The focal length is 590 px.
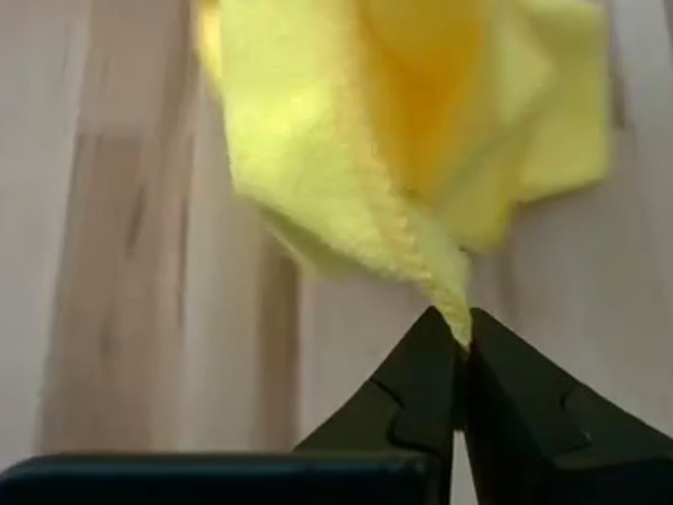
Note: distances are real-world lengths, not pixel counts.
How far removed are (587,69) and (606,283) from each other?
0.109m

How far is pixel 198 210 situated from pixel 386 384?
18.4cm

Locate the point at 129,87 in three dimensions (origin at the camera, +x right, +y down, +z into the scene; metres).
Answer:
(-0.085, -0.068, 0.252)

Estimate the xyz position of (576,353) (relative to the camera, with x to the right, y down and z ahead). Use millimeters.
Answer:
(111, 47, 260)

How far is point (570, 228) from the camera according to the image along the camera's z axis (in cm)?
27.7

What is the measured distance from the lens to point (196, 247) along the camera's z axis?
0.787 ft

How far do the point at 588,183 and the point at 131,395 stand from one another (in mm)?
227

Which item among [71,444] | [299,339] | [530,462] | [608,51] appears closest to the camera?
[530,462]

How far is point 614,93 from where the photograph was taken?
30.6cm

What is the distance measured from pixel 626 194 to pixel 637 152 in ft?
0.091

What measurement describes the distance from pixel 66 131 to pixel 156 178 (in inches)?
1.51

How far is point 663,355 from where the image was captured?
10.57 inches

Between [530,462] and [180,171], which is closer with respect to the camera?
[530,462]

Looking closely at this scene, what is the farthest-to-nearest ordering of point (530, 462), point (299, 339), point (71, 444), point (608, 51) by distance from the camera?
point (608, 51) → point (299, 339) → point (71, 444) → point (530, 462)

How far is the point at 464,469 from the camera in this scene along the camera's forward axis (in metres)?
0.237

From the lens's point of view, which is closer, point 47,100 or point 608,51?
point 47,100

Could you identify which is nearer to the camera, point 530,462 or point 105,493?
point 105,493

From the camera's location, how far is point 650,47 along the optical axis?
322mm

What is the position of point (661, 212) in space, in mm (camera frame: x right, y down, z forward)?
(173, -21, 291)

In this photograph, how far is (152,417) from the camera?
0.724ft

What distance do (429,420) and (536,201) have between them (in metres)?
0.235

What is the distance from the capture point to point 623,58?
0.315 m

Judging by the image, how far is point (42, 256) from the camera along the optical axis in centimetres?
22.8
